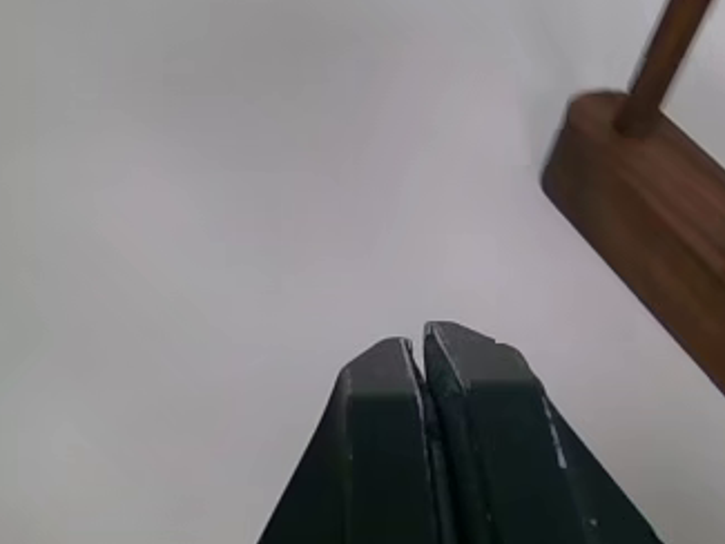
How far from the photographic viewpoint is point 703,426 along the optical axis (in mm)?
162

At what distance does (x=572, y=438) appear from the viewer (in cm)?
7.3

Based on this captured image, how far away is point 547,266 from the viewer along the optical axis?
18.6 cm

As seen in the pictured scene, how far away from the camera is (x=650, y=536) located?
67 mm

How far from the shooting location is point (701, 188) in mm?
178

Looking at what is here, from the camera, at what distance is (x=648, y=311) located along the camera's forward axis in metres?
0.180

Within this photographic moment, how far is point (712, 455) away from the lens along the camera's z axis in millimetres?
158
